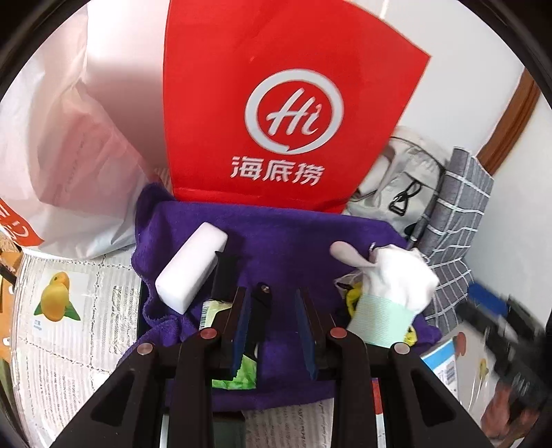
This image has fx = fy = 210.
- how far the black clip near <260, 303> from the purple towel near <276, 234>
- 0.094 m.
- Which one is less deep in the scene, the purple towel near <276, 234> or the black clip near <260, 303>?
- The black clip.
- Along the viewing direction, how far away is the red paper bag near <283, 114>?
- 0.155 m.
- depth check: the white foam block near <191, 271> vs the mint cuff near <382, 322>, which is farther
- The mint cuff.
- Measure the straight-line distance from the white foam block near <191, 271> to the mint cuff near <382, 322>.
- 0.197 m.
- Guess how far pixel <225, 194> is from the lens.
- 0.230 m.
- Please identify which of pixel <400, 115> and pixel <403, 81> is nearest the camera.
- Pixel <403, 81>.
- Which is closest to the camera between pixel <134, 228> and pixel <266, 129>?
- Pixel <266, 129>.
